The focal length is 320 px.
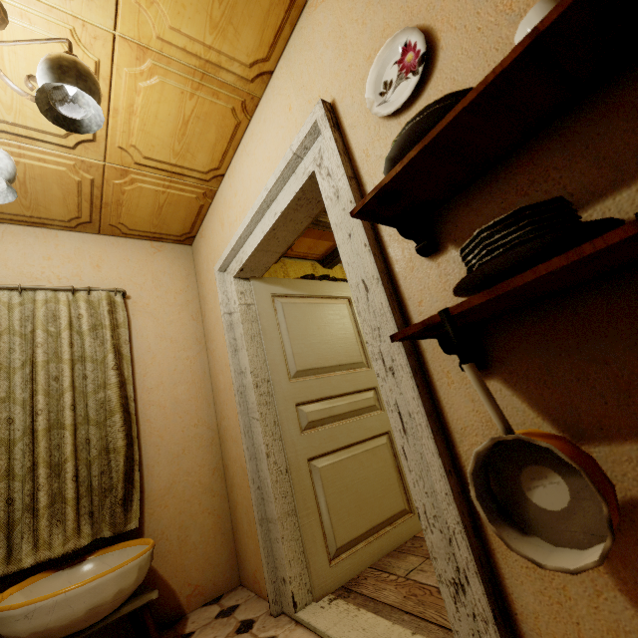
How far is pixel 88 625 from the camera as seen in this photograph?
1.51 meters

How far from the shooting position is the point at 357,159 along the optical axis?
1323 mm

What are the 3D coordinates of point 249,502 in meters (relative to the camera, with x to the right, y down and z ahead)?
(-0.48, 1.28, 2.22)

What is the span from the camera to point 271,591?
1866mm

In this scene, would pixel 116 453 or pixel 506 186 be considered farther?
pixel 116 453

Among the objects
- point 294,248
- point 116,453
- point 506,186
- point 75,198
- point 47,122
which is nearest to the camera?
point 506,186

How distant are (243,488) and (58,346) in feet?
5.39

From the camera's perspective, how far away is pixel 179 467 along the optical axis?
2.43 metres

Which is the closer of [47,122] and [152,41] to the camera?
[152,41]

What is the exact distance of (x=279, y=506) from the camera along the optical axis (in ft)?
6.32

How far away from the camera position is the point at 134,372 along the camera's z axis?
2.50 meters

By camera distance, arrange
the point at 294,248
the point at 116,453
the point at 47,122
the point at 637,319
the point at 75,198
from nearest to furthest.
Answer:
the point at 637,319 < the point at 47,122 < the point at 116,453 < the point at 75,198 < the point at 294,248

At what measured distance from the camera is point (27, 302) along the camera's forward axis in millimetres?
2248

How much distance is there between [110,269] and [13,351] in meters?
0.90

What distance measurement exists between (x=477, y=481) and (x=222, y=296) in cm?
209

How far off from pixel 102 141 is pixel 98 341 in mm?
1345

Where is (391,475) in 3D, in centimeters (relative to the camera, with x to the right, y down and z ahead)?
(55, 120, 245)

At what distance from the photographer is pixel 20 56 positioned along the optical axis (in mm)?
1513

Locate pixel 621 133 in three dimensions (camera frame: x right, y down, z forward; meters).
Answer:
(0.65, -0.40, 0.69)

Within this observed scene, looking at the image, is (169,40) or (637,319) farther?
(169,40)

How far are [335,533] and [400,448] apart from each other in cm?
126

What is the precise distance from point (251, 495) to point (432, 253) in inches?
73.3

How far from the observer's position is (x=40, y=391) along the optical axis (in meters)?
2.06
